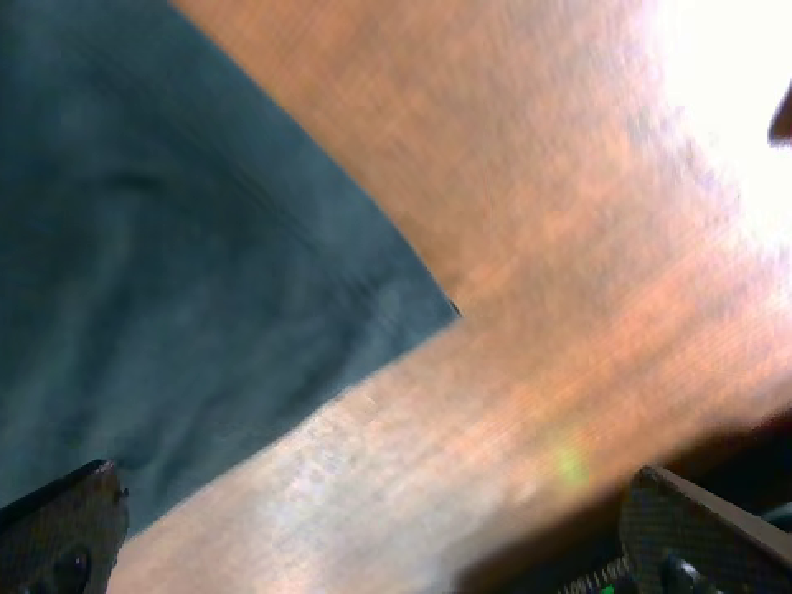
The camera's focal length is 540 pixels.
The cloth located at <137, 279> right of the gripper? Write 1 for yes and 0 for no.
0
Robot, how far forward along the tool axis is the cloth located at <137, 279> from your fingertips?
9.0 cm
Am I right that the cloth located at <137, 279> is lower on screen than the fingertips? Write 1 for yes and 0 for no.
0
